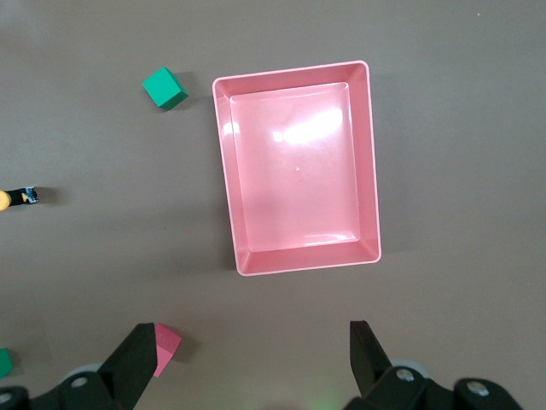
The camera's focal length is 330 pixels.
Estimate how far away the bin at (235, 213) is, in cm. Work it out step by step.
Actual size ≈ 32.3 cm
Opposite edges: (289, 70), (313, 268)
Size in the image = √((313 − 289)² + (268 − 70)²) = 199 px
Distance from the camera = focal length × actual size ÷ size in the image = 330 × 32.3 ÷ 199 = 53.6 cm
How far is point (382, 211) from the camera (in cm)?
62.9
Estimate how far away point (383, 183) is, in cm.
62.0
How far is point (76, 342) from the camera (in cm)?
68.7
